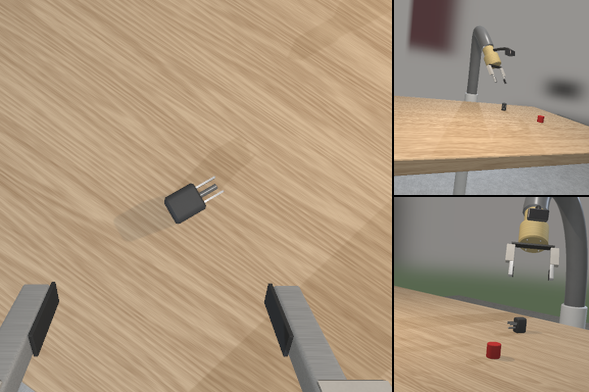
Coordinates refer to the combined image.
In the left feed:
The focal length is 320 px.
**How far is the charger in front of your fingers, counting only the direction they point? Give it in cm. Round it. Return JSON.**
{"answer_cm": 10}

**How far to the side of the end effector does the charger lie? Give it in cm. Round it. Return JSON. Use signs: + is right.**
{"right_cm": 2}

